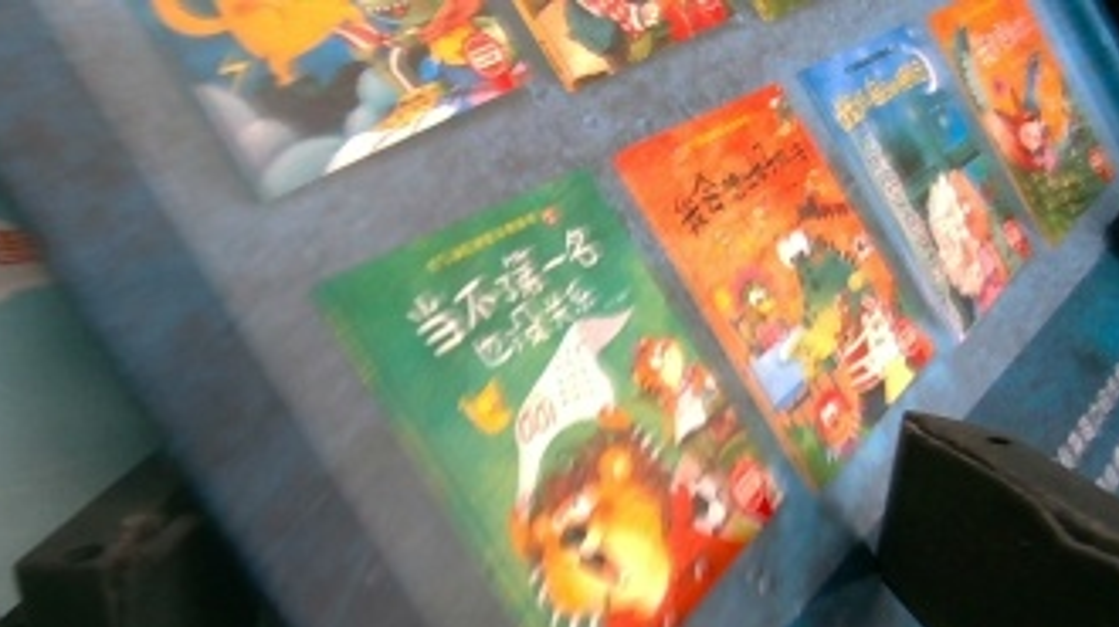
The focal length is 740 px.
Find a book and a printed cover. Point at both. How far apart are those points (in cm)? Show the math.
Book: pixel (557, 408), depth ≈ 8.5 cm
Printed cover: pixel (825, 330), depth ≈ 10.9 cm
Difference in the image plane ≈ 4.3 cm
Depth difference = 10.9 - 8.5 = 2.4 cm
Total distance = √(difference in the image plane² + depth difference²) = √(4.3² + 2.4²) = 4.9 cm
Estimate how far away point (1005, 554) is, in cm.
7.1
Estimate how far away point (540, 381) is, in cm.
8.5
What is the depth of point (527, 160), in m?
0.093
